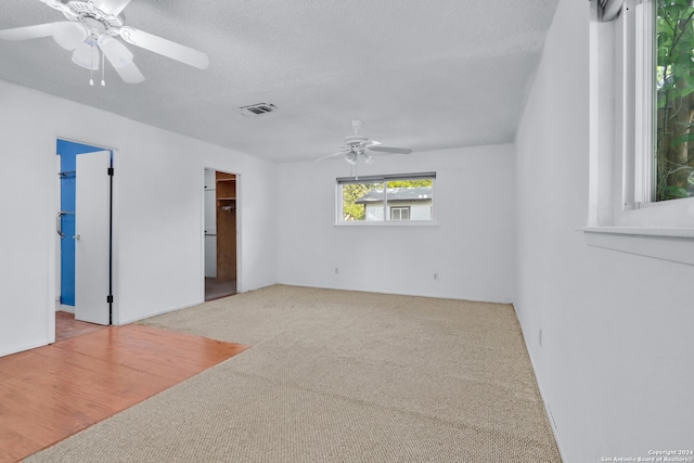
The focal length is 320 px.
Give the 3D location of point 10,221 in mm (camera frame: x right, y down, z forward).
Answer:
(-2913, -84, 2797)

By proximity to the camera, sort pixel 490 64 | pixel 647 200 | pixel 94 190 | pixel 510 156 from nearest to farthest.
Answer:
pixel 647 200, pixel 490 64, pixel 94 190, pixel 510 156

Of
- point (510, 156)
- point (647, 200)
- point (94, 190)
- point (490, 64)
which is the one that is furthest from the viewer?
point (510, 156)

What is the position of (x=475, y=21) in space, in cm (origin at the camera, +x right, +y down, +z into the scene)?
(77, -126, 194)

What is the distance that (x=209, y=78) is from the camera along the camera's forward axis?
2.69 m

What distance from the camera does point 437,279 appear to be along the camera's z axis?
5.12 meters

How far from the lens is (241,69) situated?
8.29 feet

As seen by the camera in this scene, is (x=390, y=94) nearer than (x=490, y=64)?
No

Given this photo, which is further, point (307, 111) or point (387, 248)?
point (387, 248)

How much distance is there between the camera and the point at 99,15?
1.56m

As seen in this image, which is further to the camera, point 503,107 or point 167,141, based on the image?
point 167,141

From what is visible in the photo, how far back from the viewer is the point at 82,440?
167cm

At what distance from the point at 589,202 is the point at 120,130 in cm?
435

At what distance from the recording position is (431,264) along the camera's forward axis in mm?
5172

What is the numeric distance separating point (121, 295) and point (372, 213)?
149 inches

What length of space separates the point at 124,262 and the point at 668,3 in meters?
4.44

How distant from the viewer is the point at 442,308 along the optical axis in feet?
14.4

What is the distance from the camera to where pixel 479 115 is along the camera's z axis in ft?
11.7

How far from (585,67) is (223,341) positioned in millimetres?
3299

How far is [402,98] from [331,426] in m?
2.75

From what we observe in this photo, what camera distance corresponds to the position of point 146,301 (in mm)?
3875

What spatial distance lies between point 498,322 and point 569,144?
277 cm

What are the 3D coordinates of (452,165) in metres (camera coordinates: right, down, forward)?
(1.65, -1.03, 5.05)
